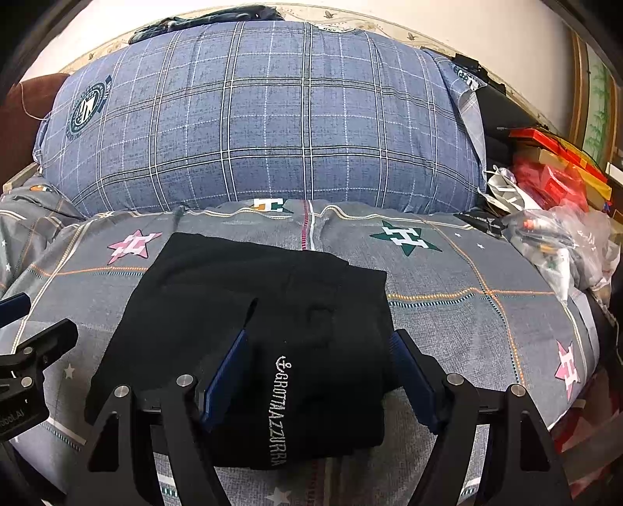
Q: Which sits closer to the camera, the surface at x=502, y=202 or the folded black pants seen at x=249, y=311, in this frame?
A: folded black pants seen at x=249, y=311
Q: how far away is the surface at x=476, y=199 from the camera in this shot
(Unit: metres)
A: 0.531
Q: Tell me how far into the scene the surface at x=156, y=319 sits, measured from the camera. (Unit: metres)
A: 0.144
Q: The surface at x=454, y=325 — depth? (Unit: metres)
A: 0.213
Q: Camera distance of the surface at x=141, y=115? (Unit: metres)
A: 0.319
